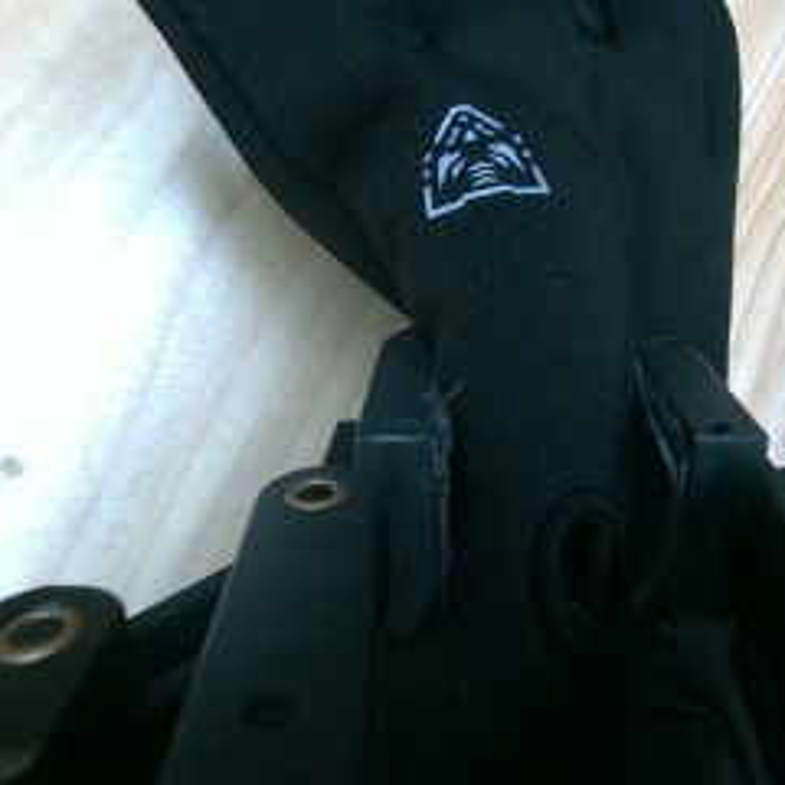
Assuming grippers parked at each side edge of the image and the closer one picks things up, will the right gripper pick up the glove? yes
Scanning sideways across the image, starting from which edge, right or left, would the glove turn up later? left
